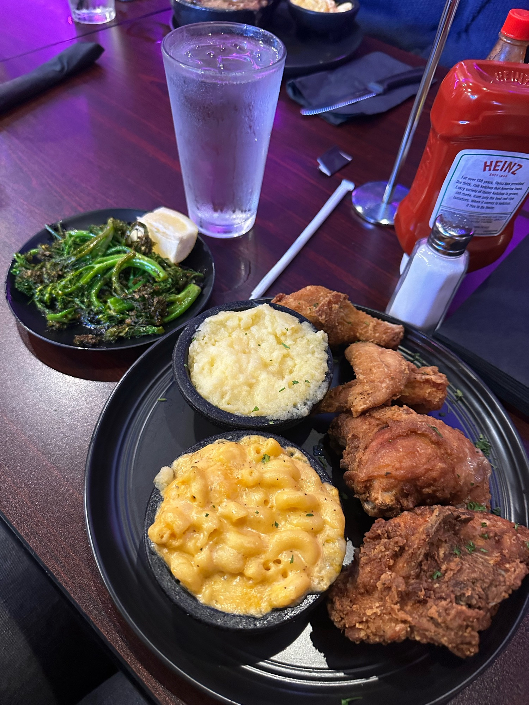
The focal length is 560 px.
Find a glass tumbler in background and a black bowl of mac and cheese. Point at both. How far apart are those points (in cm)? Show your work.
Glass tumbler in background: pixel (223, 117), depth: about 41.0 cm
Black bowl of mac and cheese: pixel (244, 531), depth: about 28.4 cm
Offset across the image: about 26.2 cm
Depth offset = 41.0 - 28.4 = 12.6 cm
Straight-line distance = sqrt(offset across the image^2 + depth offset^2) = sqrt(26.2^2 + 12.6^2) = 29.1 cm
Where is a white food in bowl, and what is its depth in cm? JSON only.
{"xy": [259, 363], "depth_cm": 35.2}
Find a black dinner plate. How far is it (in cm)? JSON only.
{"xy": [77, 329], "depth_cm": 40.3}
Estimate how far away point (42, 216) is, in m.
0.496
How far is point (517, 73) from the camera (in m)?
0.363
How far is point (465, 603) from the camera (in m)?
0.276
